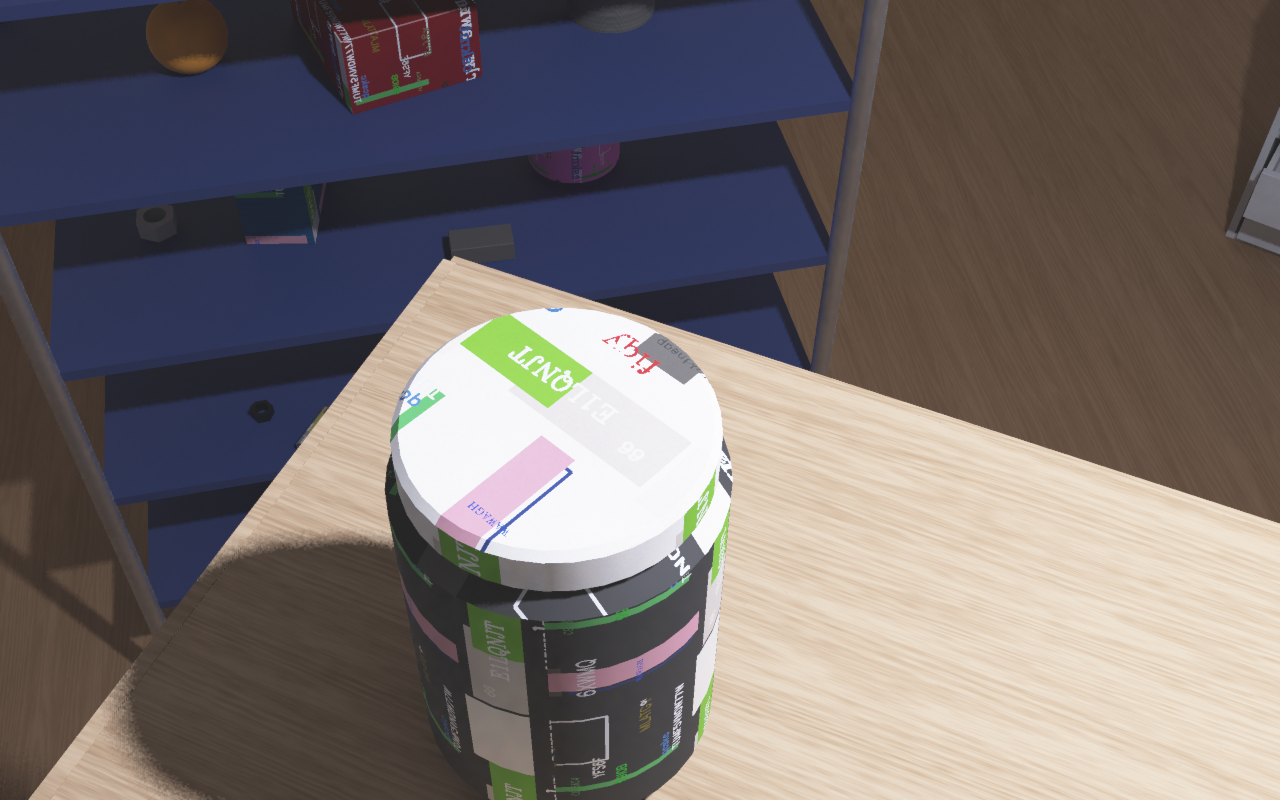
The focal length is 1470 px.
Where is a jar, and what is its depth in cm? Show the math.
Pixel: (561, 552)
Edges: (396, 554), (725, 554)
Span in the image = 725 − 396 = 329 px
Physical span ≈ 7.8 cm
Depth = focal length × physical span / span in the image = 1470 × 7.8 / 329 = 34.9 cm
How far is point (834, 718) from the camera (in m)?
0.436
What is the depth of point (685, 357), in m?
0.357
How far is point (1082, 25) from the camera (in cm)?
246.2
